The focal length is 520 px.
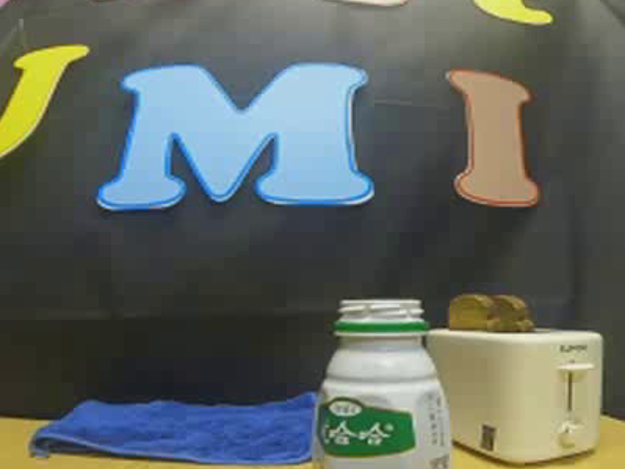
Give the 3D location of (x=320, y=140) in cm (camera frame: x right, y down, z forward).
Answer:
(1.0, -14.3, 67.7)

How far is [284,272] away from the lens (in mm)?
634

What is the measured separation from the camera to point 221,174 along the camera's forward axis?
0.658 meters

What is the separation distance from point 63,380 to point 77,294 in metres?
0.130

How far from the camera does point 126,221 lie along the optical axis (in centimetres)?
63.9

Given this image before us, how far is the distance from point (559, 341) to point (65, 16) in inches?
35.94

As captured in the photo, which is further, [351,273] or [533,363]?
[351,273]

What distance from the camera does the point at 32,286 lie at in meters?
0.622

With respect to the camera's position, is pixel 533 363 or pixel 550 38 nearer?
pixel 533 363

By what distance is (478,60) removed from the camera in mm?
735

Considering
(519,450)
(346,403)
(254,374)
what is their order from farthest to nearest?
(254,374), (519,450), (346,403)

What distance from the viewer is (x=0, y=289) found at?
0.620 m

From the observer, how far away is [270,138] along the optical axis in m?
0.675

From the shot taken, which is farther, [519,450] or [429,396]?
[519,450]

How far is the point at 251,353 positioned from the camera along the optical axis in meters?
0.613

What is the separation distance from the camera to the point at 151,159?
2.163ft

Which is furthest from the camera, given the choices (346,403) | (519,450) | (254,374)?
(254,374)

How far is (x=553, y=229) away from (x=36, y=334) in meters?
0.721

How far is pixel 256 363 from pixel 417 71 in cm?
51.4

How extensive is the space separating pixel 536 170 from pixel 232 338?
491 mm

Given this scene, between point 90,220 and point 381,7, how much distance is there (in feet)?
1.829

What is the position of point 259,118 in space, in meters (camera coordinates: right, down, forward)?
(-0.070, -0.181, 0.682)

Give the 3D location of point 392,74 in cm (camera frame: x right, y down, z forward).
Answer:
(10.9, -26.9, 71.4)
